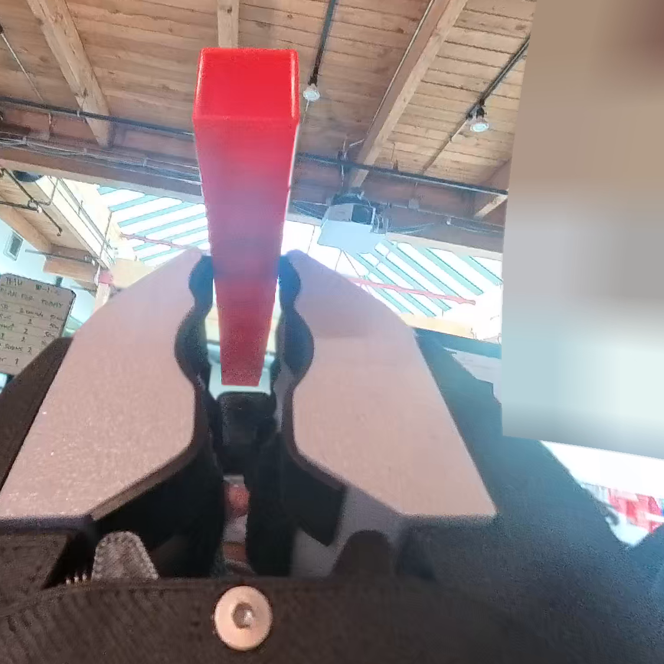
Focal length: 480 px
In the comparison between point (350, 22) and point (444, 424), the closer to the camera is point (444, 424).
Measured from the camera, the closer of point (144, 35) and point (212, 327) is point (212, 327).
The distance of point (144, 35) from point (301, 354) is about 4.0 m.
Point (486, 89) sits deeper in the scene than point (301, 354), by 3.4 m.
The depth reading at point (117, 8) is 2.9 m.
